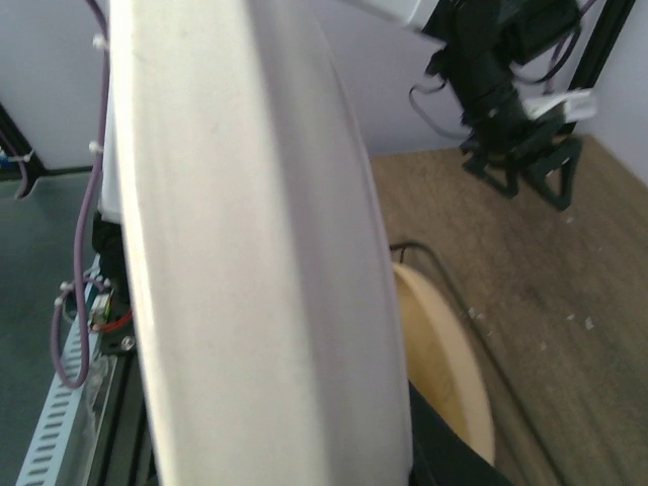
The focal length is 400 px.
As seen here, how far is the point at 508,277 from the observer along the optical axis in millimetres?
524

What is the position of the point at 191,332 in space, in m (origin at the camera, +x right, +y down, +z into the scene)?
(-0.017, 0.012, 0.051)

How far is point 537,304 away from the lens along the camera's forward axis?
0.494 meters

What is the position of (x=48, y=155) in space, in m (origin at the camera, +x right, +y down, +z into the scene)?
(-0.498, -0.159, 0.711)

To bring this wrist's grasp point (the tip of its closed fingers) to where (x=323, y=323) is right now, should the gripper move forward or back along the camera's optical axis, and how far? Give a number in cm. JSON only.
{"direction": "back", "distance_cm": 3.9}

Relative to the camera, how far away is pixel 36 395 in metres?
0.441

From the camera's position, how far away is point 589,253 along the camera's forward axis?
544 millimetres

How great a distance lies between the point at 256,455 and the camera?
4.8 centimetres

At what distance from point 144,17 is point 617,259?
0.645m

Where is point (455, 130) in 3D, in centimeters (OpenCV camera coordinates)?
(26.2, -22.2, 77.5)

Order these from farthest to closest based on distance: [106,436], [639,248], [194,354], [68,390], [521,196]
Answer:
[521,196] → [639,248] → [68,390] → [106,436] → [194,354]

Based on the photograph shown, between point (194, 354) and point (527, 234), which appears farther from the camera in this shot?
point (527, 234)

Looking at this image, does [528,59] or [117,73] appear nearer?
[117,73]

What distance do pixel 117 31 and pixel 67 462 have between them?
0.474 m

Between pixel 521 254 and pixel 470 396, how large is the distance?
0.369 meters

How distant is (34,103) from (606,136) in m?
0.988

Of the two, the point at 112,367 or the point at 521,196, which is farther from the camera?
the point at 521,196

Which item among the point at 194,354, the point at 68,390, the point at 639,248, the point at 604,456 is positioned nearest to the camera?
the point at 194,354

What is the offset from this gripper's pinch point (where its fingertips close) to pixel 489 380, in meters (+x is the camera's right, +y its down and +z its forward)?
(0.182, 0.116, 0.336)

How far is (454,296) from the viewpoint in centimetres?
50.7

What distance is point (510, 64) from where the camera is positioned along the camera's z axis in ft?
1.328

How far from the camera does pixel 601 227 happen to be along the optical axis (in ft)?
1.895

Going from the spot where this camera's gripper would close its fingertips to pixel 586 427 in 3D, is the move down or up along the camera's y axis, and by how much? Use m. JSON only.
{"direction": "down", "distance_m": 0.151}

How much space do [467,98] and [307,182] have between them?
412 millimetres

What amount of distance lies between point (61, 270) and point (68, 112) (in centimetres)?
28.0

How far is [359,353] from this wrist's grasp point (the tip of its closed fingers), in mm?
40

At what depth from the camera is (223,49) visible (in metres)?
0.060
